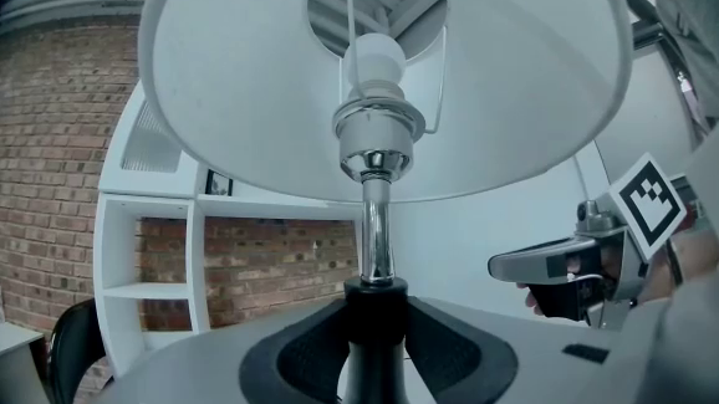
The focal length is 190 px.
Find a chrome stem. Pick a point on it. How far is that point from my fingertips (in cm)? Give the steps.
Where the fingertips would meet: pixel (382, 288), depth: about 11.0 cm
Chrome stem: pixel (377, 256), depth: about 9.9 cm
Forward = object depth - fingertip depth = 9.9 - 11.0 = -1.1 cm
Right of the fingertips: about -0.4 cm
Down from the fingertips: about -2.4 cm
Distance = sqrt(forward^2 + right^2 + down^2) = sqrt((-1.1)^2 + (-0.4)^2 + (-2.4)^2) = 2.7 cm
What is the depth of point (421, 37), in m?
1.07
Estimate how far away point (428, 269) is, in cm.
97.2
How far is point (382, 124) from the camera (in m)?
0.10
